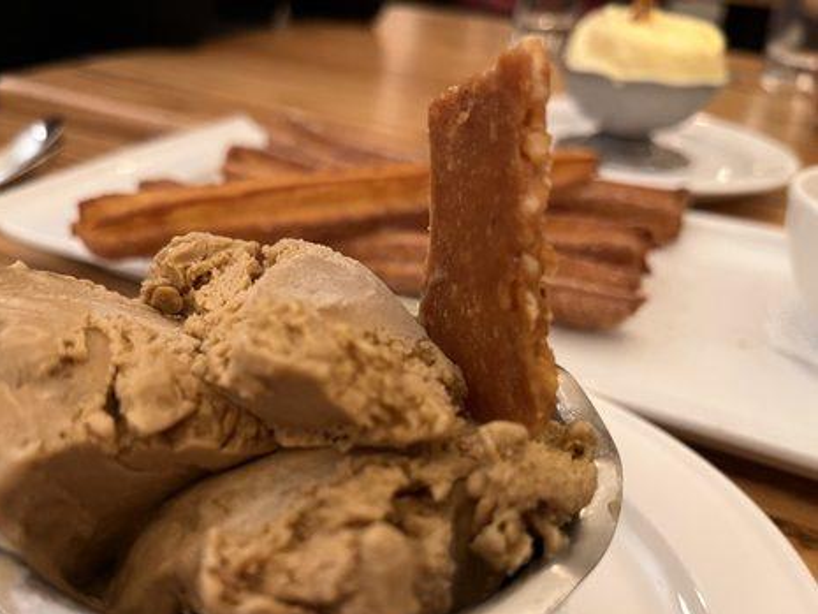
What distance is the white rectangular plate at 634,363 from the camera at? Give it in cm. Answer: The depth is 53.8 centimeters.
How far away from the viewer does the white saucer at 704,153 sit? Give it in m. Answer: It's 0.780 meters away.
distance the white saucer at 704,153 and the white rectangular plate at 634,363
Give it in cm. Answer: 28.0 centimeters
